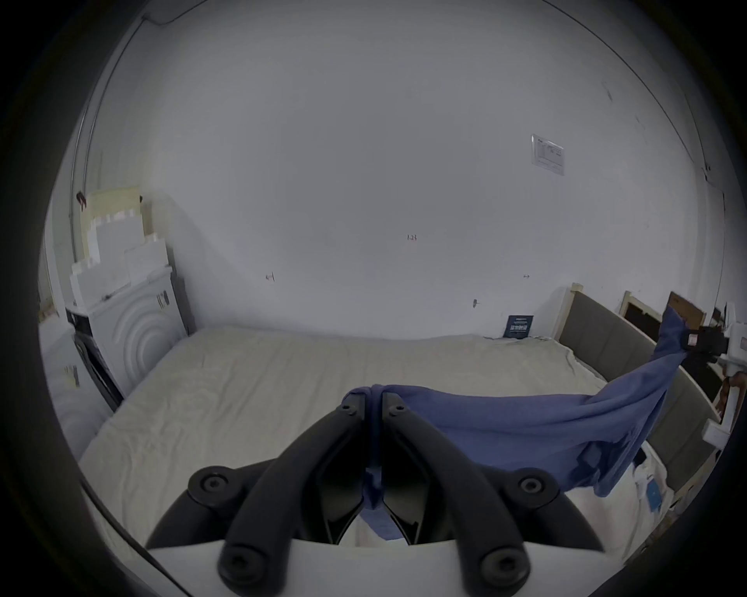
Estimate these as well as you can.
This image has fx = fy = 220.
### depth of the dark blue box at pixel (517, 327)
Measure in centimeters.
around 104.4 cm

